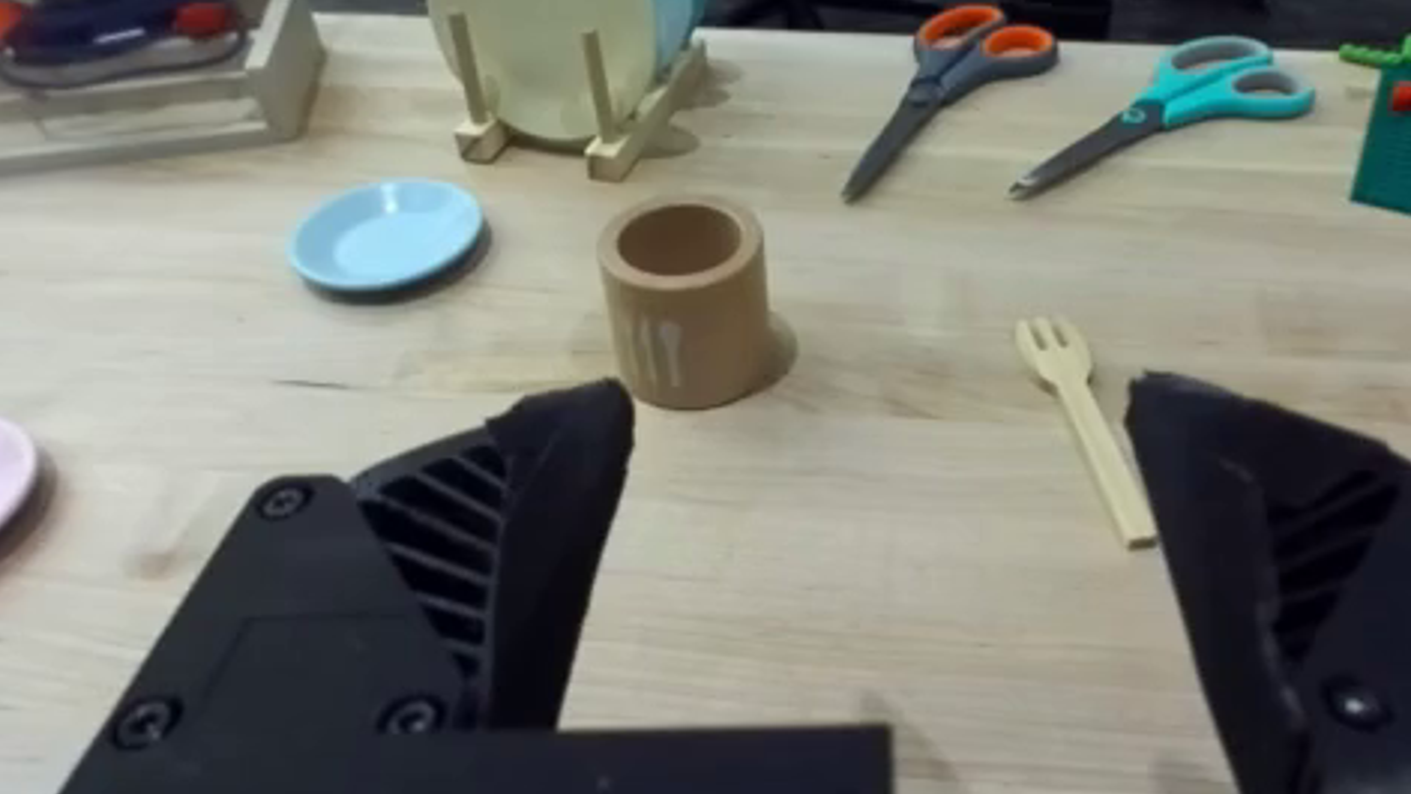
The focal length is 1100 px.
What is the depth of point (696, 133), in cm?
55.6
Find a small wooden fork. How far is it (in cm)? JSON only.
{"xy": [1050, 340], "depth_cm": 43.4}
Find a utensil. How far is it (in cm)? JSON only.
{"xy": [1214, 82], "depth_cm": 57.8}
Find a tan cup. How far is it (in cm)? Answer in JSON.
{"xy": [684, 247], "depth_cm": 41.2}
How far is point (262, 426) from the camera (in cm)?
39.7
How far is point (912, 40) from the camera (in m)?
0.637
